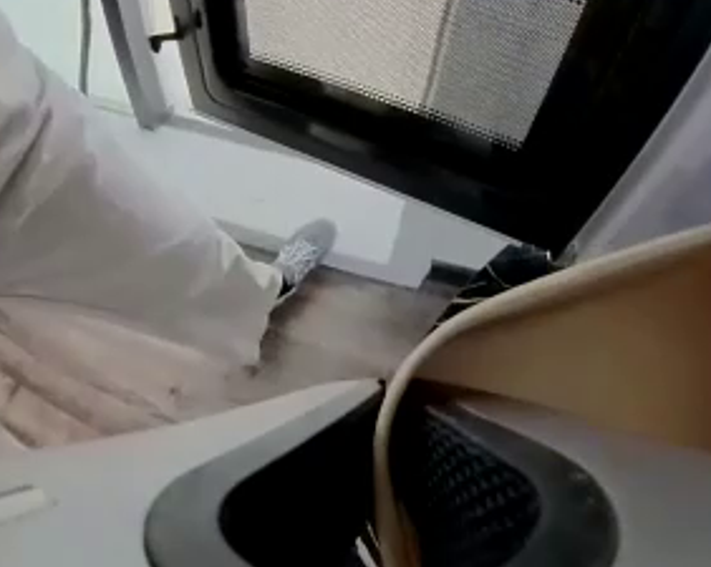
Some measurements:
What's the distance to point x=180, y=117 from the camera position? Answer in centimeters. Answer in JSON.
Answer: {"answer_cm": 125.3}
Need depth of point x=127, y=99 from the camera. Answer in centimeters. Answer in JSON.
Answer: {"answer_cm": 116.6}
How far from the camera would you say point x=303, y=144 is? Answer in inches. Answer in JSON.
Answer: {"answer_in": 11.9}
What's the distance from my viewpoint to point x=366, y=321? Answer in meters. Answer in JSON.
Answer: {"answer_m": 1.020}
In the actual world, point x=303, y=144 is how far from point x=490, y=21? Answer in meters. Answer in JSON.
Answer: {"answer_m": 0.181}
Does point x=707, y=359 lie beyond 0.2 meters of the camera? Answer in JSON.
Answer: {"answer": false}
